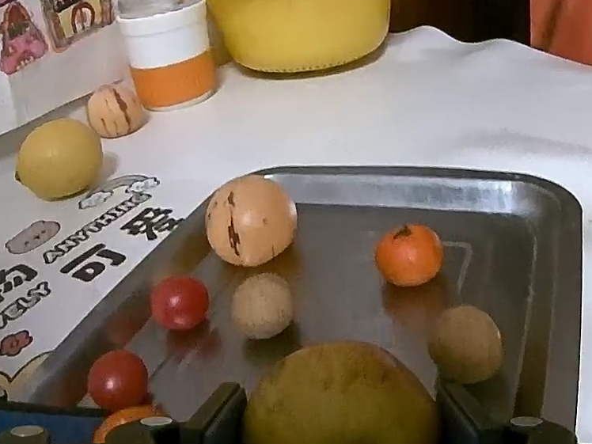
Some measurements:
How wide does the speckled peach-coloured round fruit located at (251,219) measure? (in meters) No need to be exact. ~0.04 m
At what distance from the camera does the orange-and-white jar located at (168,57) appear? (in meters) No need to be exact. ~0.48 m
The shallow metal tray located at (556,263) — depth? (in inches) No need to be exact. ~9 in
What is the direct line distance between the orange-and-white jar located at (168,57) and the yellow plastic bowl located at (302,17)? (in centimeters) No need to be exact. ~12 cm
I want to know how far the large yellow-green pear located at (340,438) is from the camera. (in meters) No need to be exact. ~0.11 m
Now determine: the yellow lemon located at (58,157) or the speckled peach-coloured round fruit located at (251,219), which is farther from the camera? the yellow lemon
